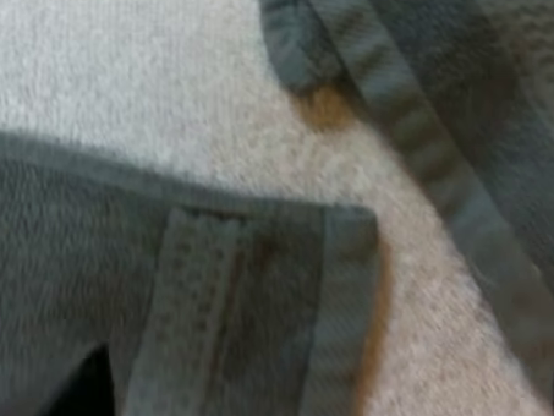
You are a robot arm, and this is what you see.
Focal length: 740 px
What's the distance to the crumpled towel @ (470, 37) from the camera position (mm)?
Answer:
About 283 mm.
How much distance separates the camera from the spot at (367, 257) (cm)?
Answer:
About 28.9 cm.
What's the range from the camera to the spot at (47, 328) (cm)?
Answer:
About 25.2 cm.
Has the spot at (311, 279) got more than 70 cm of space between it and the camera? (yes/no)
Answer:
No.
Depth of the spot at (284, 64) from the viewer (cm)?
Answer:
About 29.4 cm.
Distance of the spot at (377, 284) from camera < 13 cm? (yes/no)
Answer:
No.
